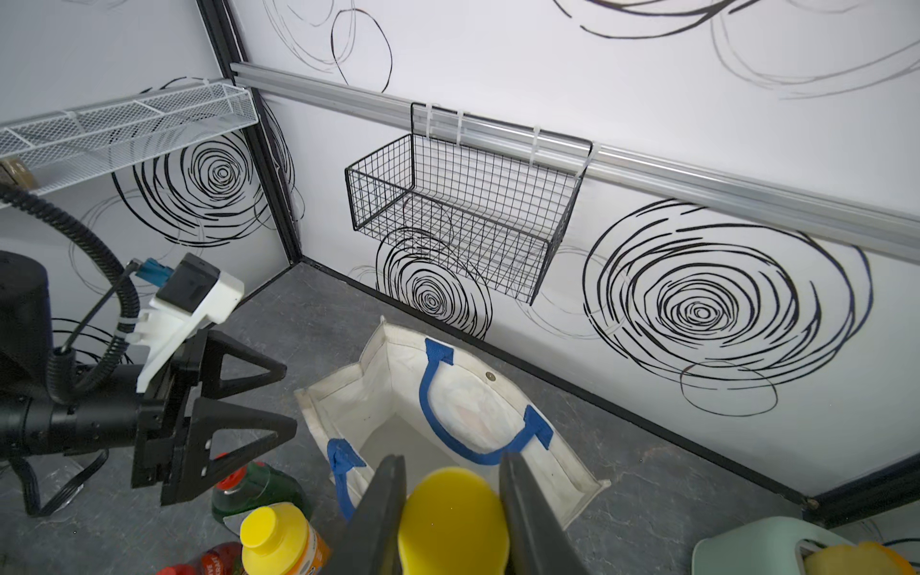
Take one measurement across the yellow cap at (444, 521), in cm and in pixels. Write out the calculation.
Physical span ≈ 2.6 cm
Edges: (401, 521), (505, 521)
Span in pixels = 505 - 401 = 104 px
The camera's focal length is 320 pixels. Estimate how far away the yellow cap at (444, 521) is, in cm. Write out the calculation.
Distance from the camera = focal length × physical span / span in pixels = 320 × 2.6 / 104 = 8.0 cm
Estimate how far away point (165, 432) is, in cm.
23.5
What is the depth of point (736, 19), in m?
0.300
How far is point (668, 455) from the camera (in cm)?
56.2
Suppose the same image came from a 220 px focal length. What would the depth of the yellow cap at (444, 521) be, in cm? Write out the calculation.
Distance from the camera = focal length × physical span / span in pixels = 220 × 2.6 / 104 = 5.5 cm
